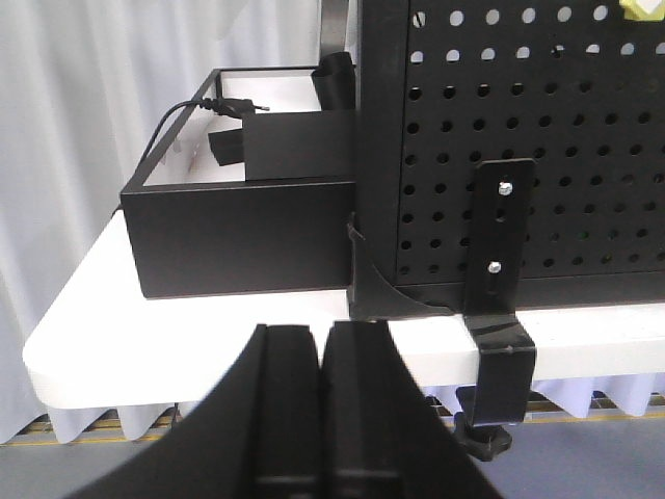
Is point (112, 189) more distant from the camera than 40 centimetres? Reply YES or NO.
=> YES
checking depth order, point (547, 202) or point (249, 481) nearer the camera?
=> point (249, 481)
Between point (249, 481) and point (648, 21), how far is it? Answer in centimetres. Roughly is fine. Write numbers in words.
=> twenty-six centimetres
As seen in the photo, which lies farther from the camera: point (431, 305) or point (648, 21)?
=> point (431, 305)
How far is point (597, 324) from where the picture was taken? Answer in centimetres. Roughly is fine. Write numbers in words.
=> twenty-nine centimetres
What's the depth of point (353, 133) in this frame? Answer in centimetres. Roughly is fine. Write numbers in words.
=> thirty centimetres
